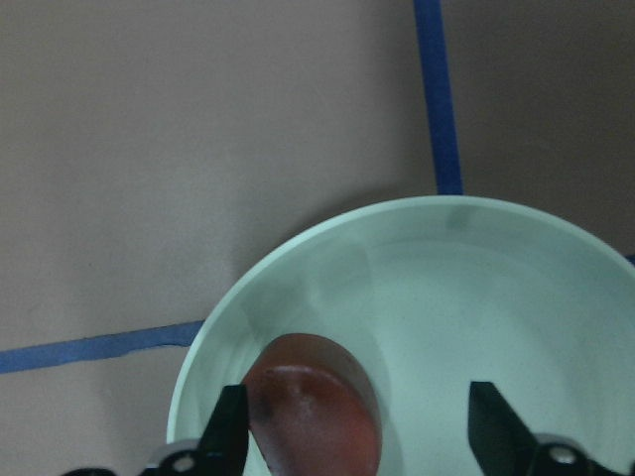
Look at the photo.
**Question:** Measure how far the surface at (424, 125) and the surface at (407, 117) are from each other. Use inches.
**Answer:** 0.3 inches.

**Question:** What's the camera depth reading for the surface at (407, 117)? Use inches.
**Answer:** 7.0 inches.

**Question:** From this vantage point, how far off is the surface at (577, 278)? Use inches.
**Answer:** 6.7 inches.

**Question:** Could you estimate how far the surface at (106, 87) is from the camera? Use inches.
**Answer:** 7.0 inches.

**Question:** So how far away from us is the surface at (364, 121) in this picture? Use inches.
**Answer:** 7.0 inches.

**Question:** The surface at (106, 87) and the surface at (460, 331): distance? Use inches.
**Answer:** 6.7 inches.

